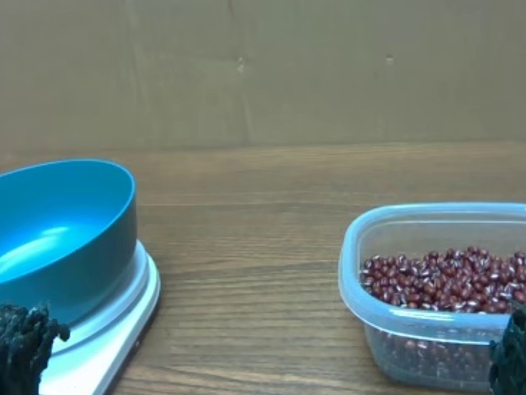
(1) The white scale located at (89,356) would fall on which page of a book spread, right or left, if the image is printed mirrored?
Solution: right
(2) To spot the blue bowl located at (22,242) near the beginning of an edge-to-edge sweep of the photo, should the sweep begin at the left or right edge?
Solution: left
